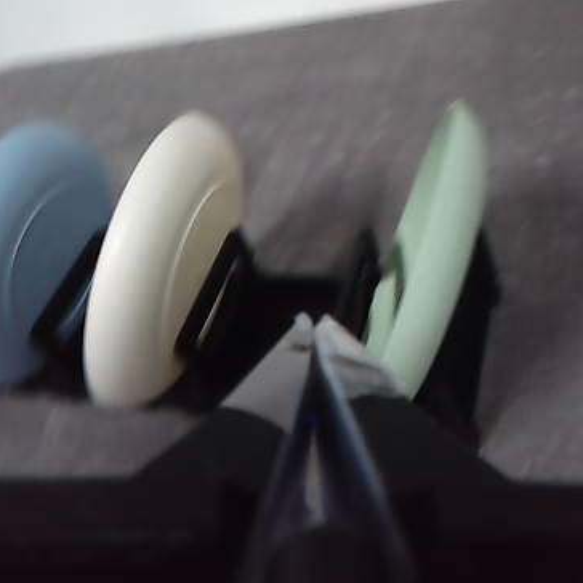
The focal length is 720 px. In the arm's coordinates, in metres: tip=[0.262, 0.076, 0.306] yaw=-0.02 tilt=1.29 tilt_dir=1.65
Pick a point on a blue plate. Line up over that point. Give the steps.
Blue plate: pixel (7, 252)
Where the gripper would land: below the picture
Offset right in the picture: about -0.241 m
Offset up in the picture: about 0.243 m
Picture right, in the arm's axes = (cos(yaw), sin(yaw)) = (cos(-0.02), sin(-0.02)) = (1.000, -0.020)
Picture up, in the arm's axes = (-sin(yaw), cos(yaw)) = (0.020, 1.000)
Move = offset right * picture right + offset up * picture up = -0.241 * (1.000, -0.020) + 0.243 * (0.020, 1.000) = (-0.236, 0.248) m
Target = tip + move = (0.262, 0.076) + (-0.236, 0.248) = (0.026, 0.324) m
Length of the move = sqrt((-0.236)^2 + 0.248^2) = 0.342 m
Already lined up (within 0.02 m)? 0.342 >= 0.02, so no
